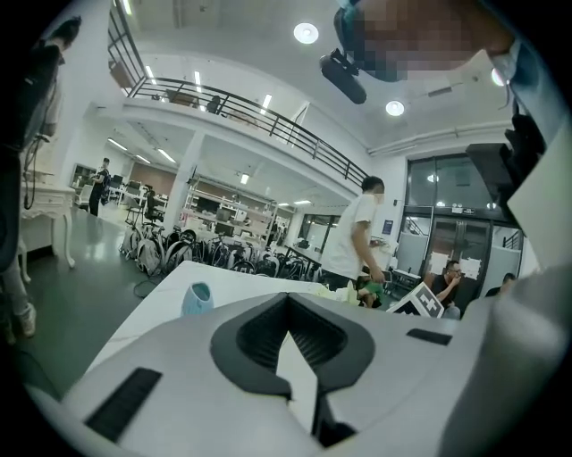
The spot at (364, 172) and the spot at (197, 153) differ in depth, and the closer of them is the spot at (197, 153).
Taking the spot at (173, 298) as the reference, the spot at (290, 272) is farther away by 2.25 m.
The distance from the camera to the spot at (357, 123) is 3.52 m.
